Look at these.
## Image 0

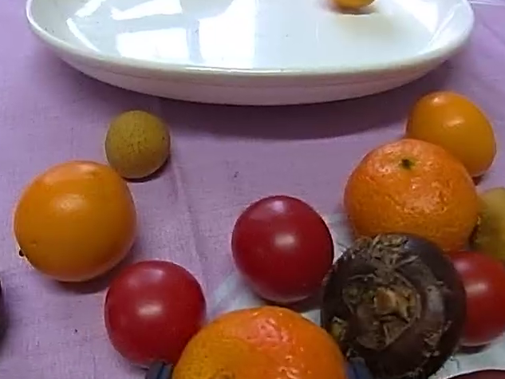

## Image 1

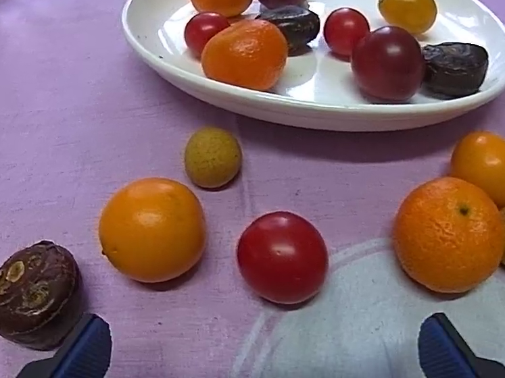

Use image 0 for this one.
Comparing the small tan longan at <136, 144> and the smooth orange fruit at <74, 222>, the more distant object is the small tan longan.
